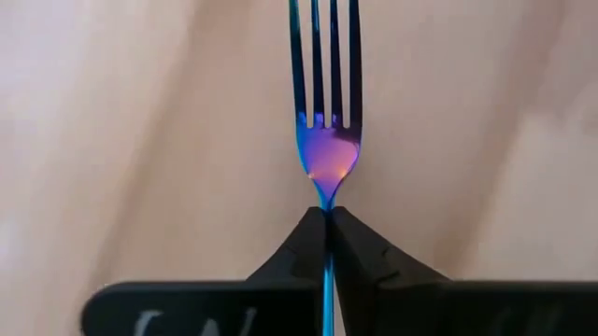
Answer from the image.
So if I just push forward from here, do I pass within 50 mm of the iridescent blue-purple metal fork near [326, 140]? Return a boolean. True
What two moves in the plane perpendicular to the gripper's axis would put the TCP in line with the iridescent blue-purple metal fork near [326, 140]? 1 mm to the left, 29 mm up
